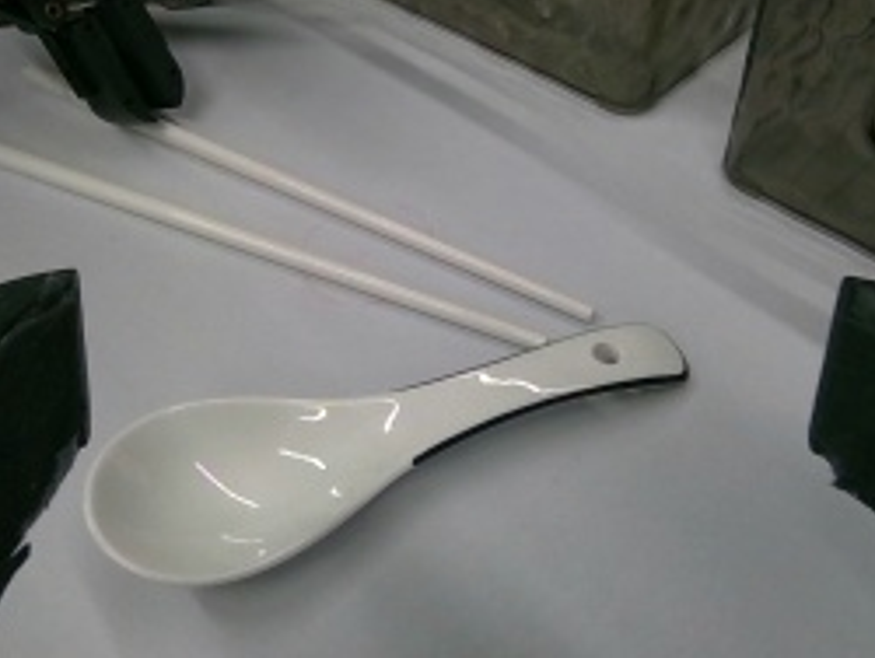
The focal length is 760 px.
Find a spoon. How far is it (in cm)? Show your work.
Location: (229, 477)
Edge pixels: (88, 522), (685, 373)
Size in the image = sqrt((685 - 88)^2 + (522 - 373)^2) = 615 px
Real size: about 13.2 cm
Depth = focal length * real size / size in the image = 760 * 13.2 / 615 = 16.3 cm
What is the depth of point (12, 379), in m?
0.07
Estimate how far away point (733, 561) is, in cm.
14.7
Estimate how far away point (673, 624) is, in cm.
14.1
